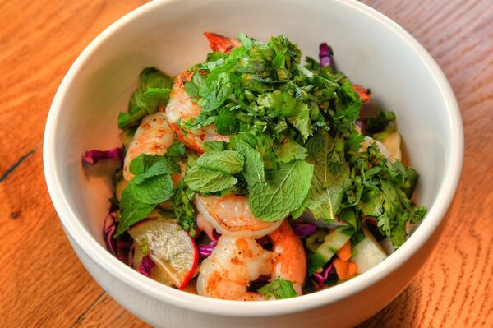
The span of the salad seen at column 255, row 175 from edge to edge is 14.2cm.
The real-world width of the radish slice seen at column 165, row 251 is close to 3.3cm.
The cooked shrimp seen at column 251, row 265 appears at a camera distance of 37.2cm.
